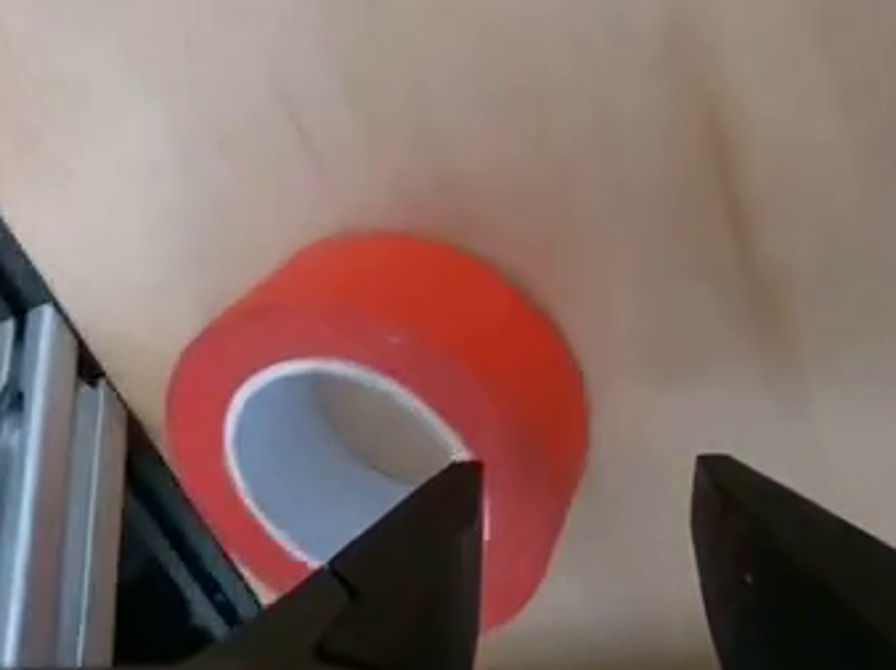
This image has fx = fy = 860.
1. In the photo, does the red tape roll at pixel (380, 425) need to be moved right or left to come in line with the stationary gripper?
right
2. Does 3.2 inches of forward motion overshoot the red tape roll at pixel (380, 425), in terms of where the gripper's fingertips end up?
yes
